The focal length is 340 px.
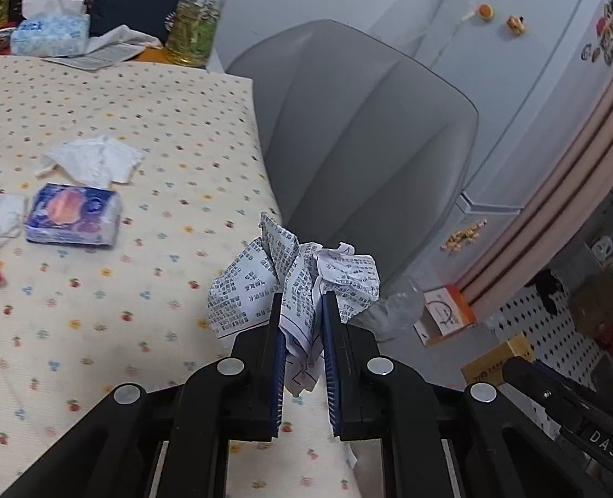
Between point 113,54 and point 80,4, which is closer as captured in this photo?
point 80,4

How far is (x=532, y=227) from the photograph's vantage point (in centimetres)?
111.4

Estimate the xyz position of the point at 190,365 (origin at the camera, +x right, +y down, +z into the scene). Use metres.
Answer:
(-0.072, 0.075, 0.196)

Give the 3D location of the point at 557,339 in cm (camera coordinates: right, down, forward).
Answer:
(161.3, 63.0, 167.4)

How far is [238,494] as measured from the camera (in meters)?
0.15

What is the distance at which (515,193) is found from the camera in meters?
1.00

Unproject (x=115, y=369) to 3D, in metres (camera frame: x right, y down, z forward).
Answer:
(-0.115, 0.076, 0.172)

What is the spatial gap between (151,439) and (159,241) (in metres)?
0.21

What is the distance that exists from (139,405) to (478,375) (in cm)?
23.0

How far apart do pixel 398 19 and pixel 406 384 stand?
1.19 metres

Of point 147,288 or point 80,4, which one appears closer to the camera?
point 147,288

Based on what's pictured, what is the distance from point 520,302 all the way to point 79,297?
218.3 centimetres

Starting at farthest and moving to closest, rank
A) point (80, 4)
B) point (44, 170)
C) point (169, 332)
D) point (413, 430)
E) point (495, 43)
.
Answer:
point (495, 43) > point (80, 4) > point (44, 170) > point (169, 332) > point (413, 430)

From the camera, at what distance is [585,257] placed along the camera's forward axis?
2066mm

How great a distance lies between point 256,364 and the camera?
0.08 meters

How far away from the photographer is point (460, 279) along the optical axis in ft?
4.67

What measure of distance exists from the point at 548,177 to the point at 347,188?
1.00 metres

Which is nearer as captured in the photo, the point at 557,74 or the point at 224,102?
the point at 224,102

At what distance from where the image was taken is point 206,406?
0.209ft

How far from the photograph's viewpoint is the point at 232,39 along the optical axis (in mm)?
844

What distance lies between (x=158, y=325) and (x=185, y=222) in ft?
0.33

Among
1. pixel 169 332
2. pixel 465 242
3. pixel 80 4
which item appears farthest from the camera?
pixel 465 242

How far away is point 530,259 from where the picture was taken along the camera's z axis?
113.2cm
